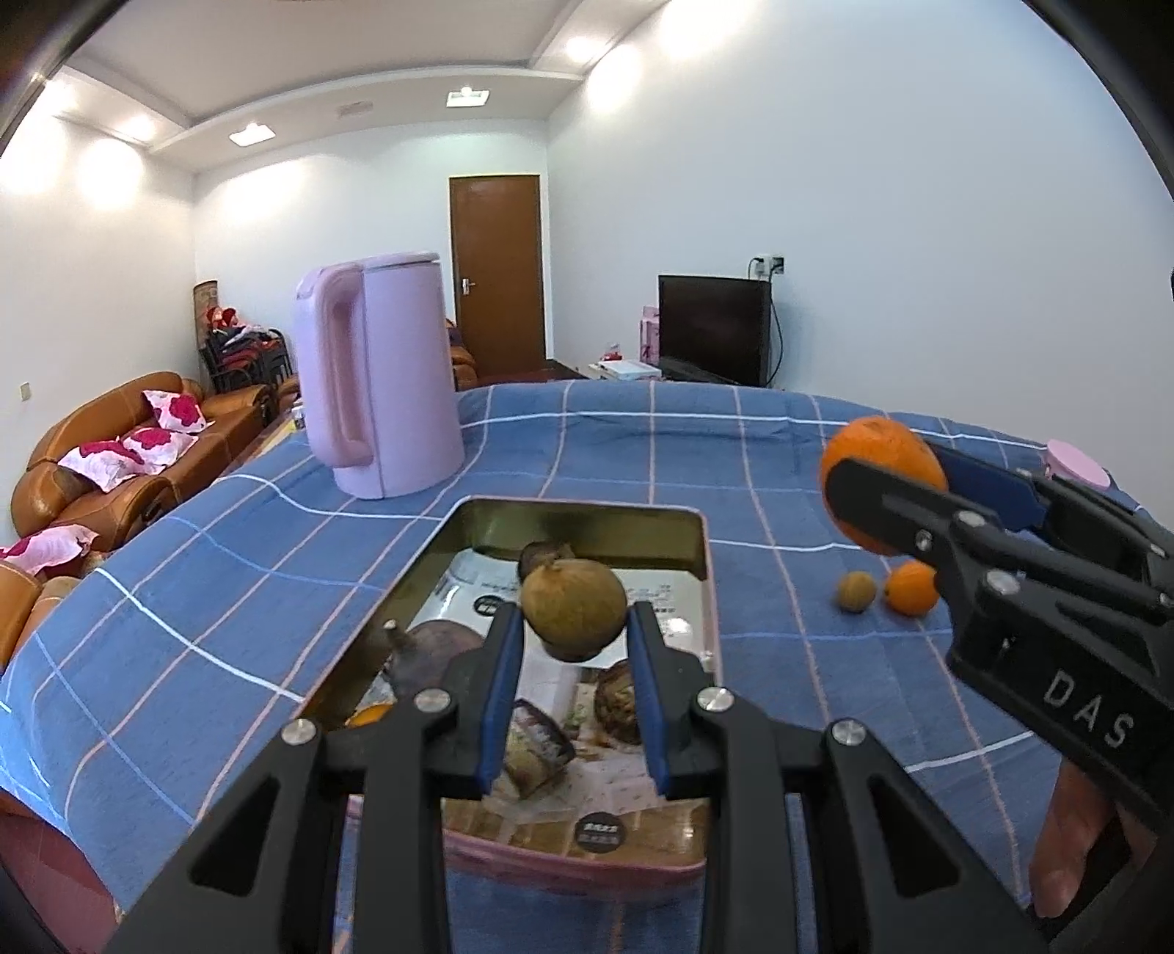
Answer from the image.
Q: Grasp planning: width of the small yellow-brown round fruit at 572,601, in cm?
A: 2.6 cm
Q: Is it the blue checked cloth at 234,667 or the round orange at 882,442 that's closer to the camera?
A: the round orange
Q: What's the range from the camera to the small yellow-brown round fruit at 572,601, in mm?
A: 112 mm
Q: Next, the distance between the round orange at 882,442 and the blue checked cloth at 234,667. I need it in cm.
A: 31.4 cm
